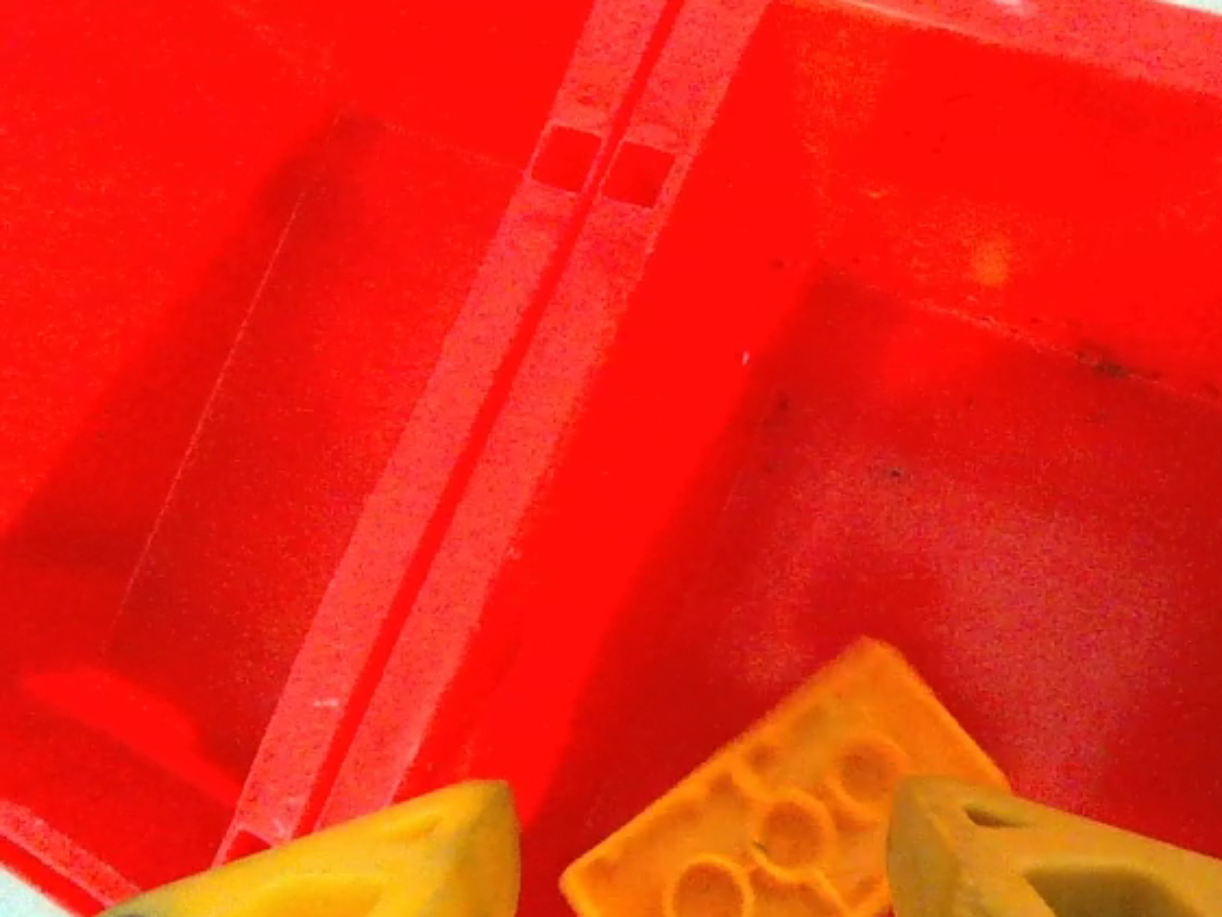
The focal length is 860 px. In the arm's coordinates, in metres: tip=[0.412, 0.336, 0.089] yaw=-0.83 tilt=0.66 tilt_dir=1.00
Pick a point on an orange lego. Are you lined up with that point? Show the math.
Orange lego: at (719, 898)
Spot straight below the gripper: (742, 783)
Error right in the picture ≈ -0.004 m
Error up in the picture ≈ -0.016 m
Picture right, in the arm's axes = (cos(yaw), sin(yaw)) = (cos(-0.83), sin(-0.83)) = (0.675, -0.738)
Picture up, in the arm's axes = (-sin(yaw), cos(yaw)) = (0.738, 0.675)
Move = error right · picture right + error up · picture up = -0.004 · (0.675, -0.738) + (-0.016) · (0.738, 0.675) = (-0.015, -0.008) m
Goal = tip + move = (0.412, 0.336) + (-0.015, -0.008) = (0.397, 0.328) m
Length of the move = √((-0.015)² + (-0.008)²) = 0.017 m
Lined up (within 0.02 m)? 0.017 < 0.02, so yes
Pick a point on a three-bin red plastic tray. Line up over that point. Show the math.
Three-bin red plastic tray: at (510, 364)
Spot straight below the gripper: (742, 783)
Error right in the picture ≈ -0.020 m
Error up in the picture ≈ 0.051 m
Picture right, in the arm's axes = (cos(yaw), sin(yaw)) = (cos(-0.83), sin(-0.83)) = (0.675, -0.738)
Picture up, in the arm's axes = (-sin(yaw), cos(yaw)) = (0.738, 0.675)
Move = error right · picture right + error up · picture up = -0.020 · (0.675, -0.738) + 0.051 · (0.738, 0.675) = (0.024, 0.049) m
Goal = tip + move = (0.412, 0.336) + (0.024, 0.049) = (0.436, 0.385) m
Length of the move = √(0.024² + 0.049²) = 0.055 m
Lined up already (within 0.02 m)? 0.055 ≥ 0.02, so no
